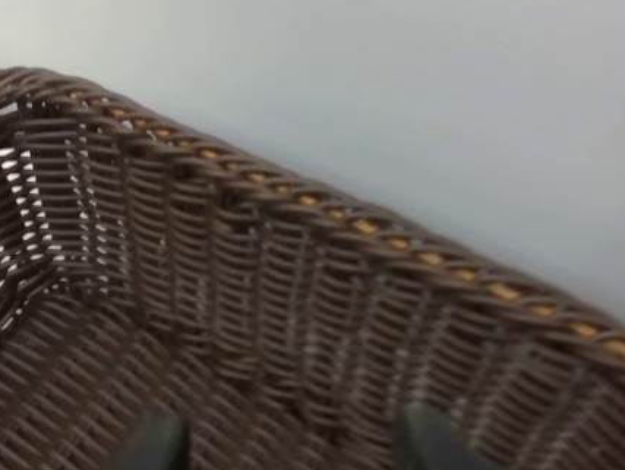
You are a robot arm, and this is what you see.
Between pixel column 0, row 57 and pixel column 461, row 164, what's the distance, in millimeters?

Roughly 250 millimeters.

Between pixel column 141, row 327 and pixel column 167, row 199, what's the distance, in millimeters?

Roughly 87 millimeters.

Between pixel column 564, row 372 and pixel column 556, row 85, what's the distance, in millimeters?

Roughly 88 millimeters.

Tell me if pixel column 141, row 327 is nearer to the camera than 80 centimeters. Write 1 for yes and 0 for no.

1

